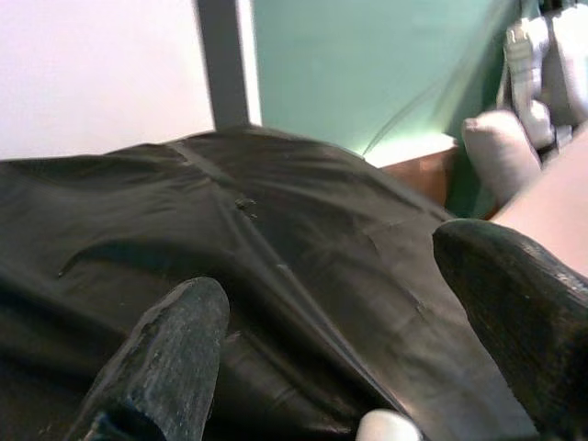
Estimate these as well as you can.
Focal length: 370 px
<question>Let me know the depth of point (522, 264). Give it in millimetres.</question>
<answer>72</answer>
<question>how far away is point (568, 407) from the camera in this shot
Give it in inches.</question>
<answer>2.4</answer>
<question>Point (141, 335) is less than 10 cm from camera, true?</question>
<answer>yes</answer>
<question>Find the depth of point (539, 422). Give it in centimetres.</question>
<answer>6.4</answer>
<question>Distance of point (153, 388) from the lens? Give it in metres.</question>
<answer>0.062</answer>
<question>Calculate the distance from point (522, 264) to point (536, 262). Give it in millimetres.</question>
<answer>2</answer>
